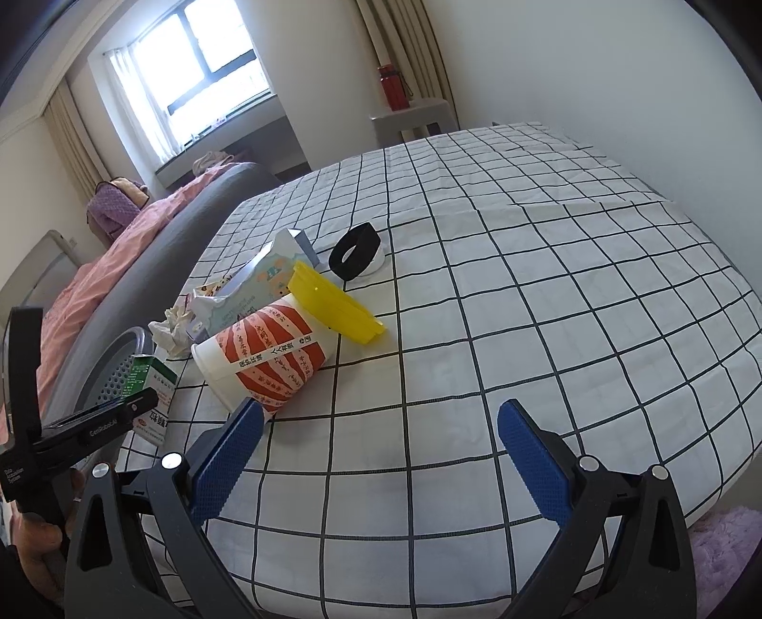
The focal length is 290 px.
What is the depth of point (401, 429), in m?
0.16
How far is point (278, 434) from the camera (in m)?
0.18
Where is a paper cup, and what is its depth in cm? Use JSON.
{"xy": [263, 357], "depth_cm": 15.9}
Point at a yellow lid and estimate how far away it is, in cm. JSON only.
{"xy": [326, 302], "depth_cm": 16.8}
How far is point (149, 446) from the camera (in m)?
0.20
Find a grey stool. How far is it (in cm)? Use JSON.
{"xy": [424, 112], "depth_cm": 79.6}
